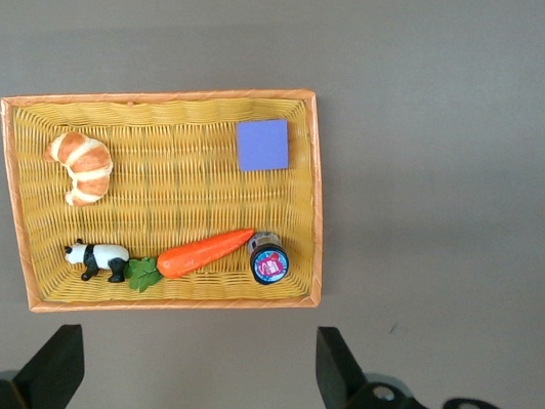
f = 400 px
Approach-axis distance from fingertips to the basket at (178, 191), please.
408 millimeters.

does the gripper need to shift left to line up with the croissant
Yes.

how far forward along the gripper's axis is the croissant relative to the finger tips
356 millimeters.

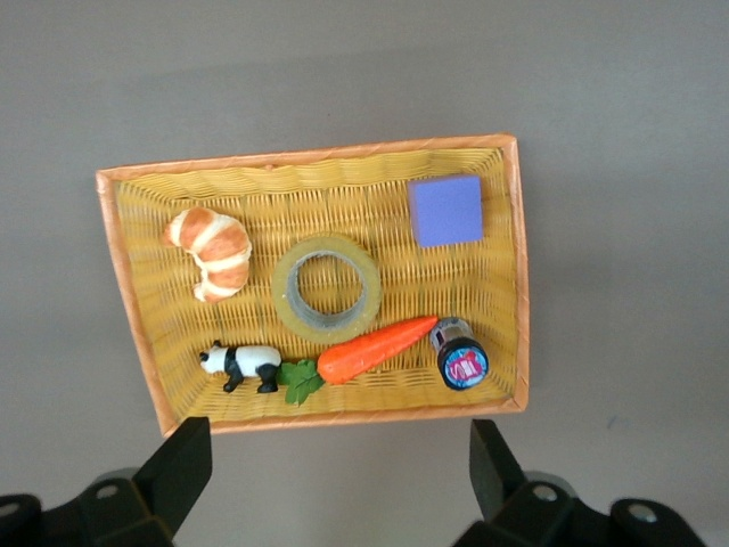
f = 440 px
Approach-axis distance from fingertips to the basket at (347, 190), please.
321 millimeters.

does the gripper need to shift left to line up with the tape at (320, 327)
Yes.

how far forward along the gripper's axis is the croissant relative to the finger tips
278 millimeters.

